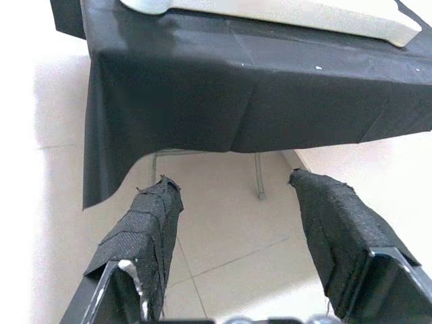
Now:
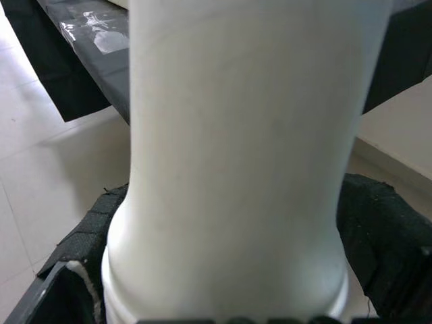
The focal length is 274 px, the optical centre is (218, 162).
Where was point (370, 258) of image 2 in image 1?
on the gripper
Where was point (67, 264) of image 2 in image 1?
on the gripper
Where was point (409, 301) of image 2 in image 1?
on the gripper
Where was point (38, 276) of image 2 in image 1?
on the gripper
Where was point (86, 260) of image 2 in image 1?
on the gripper
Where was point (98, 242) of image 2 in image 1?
on the gripper
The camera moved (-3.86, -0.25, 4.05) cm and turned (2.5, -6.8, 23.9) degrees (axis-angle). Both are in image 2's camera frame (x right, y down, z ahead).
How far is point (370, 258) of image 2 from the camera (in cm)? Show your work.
Same point in image 1: it moves with the camera, so can't triangulate
Estimated depth ≈ 7.0 cm
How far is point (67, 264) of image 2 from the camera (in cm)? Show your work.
Same point in image 1: it moves with the camera, so can't triangulate
Estimated depth ≈ 6.0 cm
